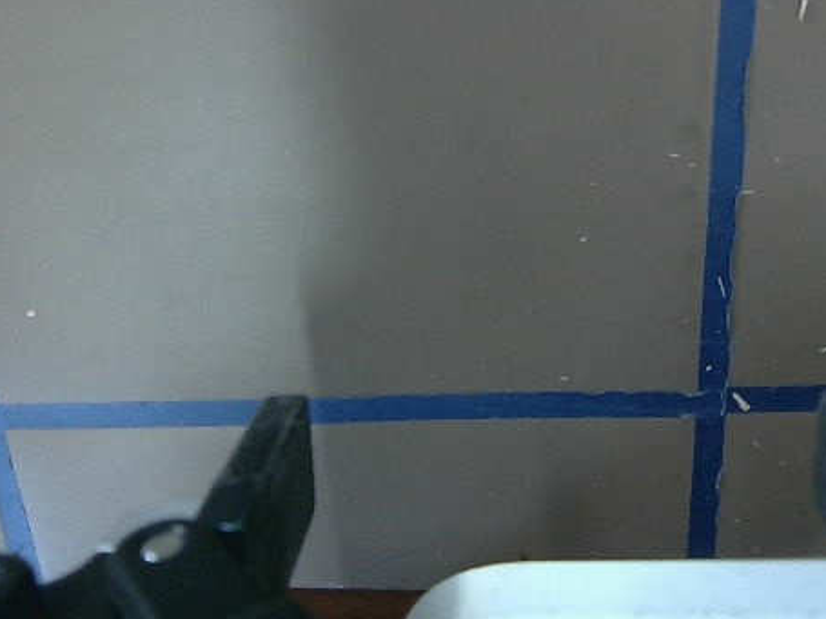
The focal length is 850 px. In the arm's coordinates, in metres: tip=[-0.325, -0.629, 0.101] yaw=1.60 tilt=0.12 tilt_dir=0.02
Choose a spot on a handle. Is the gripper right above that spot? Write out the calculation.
Handle: at (634, 603)
Spot straight below the gripper: (548, 218)
Offset right in the picture: about 0.009 m
Offset up in the picture: about -0.010 m
Picture right, in the arm's axes = (cos(yaw), sin(yaw)) = (cos(1.60), sin(1.60)) = (-0.029, 1.000)
Picture up, in the arm's axes = (-sin(yaw), cos(yaw)) = (-1.000, -0.029)
Move = offset right * picture right + offset up * picture up = 0.009 * (-0.029, 1.000) + (-0.010) * (-1.000, -0.029) = (0.010, 0.009) m
Target = tip + move = (-0.325, -0.629) + (0.010, 0.009) = (-0.315, -0.620) m
Length of the move = sqrt(0.010^2 + 0.009^2) = 0.013 m
Lined up (within 0.02 m)? 0.013 < 0.02, so yes
